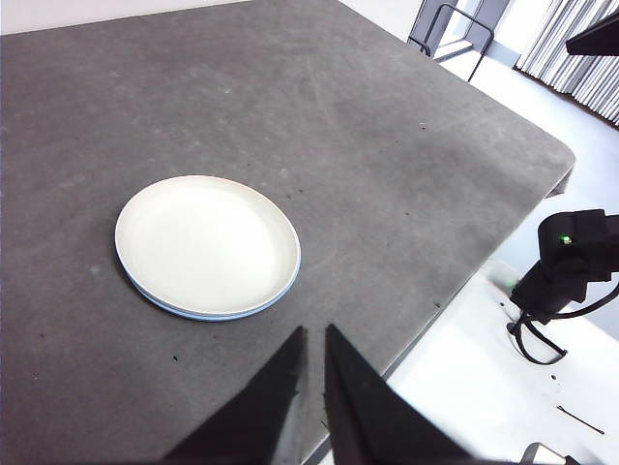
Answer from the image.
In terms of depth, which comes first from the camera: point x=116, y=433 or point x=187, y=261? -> point x=116, y=433
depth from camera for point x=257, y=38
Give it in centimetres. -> 92.8
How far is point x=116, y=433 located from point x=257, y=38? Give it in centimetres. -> 80.2
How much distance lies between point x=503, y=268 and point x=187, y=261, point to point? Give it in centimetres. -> 44.2
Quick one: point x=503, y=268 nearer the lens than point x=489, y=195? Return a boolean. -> True
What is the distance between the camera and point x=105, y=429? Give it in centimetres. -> 37.6
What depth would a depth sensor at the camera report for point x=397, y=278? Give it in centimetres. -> 57.8
